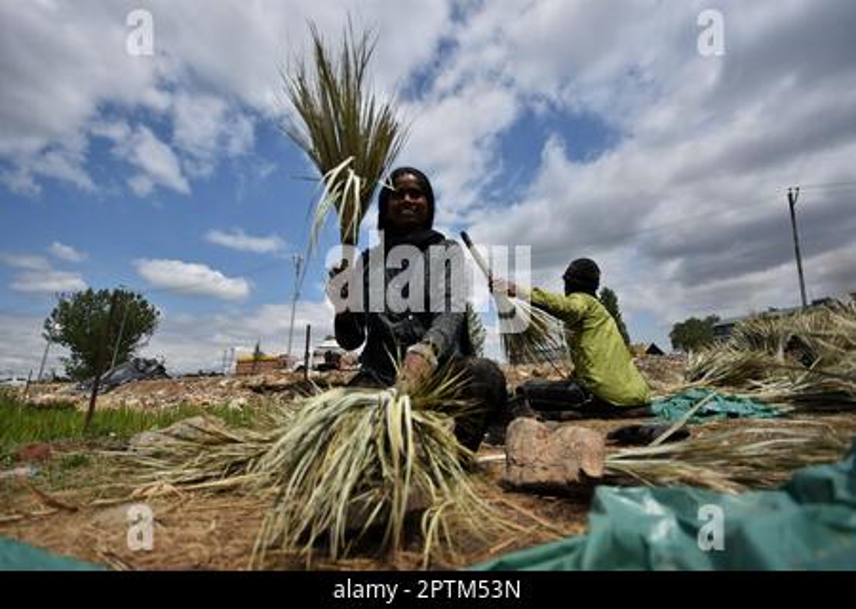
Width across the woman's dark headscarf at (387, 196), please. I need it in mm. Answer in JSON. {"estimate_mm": 255}
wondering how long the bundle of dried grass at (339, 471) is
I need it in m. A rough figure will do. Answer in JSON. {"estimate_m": 1.13}
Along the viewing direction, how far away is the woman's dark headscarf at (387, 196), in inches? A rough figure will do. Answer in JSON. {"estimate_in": 101}
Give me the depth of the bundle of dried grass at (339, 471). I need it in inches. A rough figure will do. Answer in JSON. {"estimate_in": 77}
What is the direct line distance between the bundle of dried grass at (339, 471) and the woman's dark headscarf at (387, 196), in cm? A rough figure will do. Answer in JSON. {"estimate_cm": 115}
